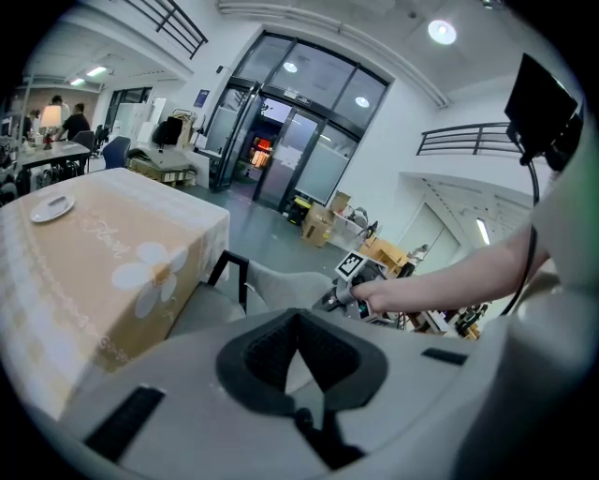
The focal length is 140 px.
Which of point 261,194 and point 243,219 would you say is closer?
point 243,219

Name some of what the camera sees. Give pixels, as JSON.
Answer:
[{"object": "beige tablecloth", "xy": [102, 273]}]

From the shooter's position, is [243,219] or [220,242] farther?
[243,219]

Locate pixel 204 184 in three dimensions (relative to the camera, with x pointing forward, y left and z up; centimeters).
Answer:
(266.7, 202.7, 120.9)

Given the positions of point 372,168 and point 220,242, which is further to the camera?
point 372,168

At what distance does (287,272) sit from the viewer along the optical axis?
1680mm

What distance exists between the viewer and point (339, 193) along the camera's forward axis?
2702mm

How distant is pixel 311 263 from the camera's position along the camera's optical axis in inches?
83.61

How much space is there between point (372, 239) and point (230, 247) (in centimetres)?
286.1

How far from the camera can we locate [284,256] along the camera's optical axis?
1944 mm

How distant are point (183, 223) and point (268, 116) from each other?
382.3 centimetres

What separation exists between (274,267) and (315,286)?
51.48 inches

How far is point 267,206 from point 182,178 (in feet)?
6.586

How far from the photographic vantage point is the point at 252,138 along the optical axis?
337.2cm

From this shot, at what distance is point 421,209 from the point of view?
3.219 m

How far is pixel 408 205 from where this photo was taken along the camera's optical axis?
314.7cm

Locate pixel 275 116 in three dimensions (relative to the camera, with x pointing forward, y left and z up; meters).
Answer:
(2.757, 0.509, 2.959)

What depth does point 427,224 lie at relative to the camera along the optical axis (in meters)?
3.408
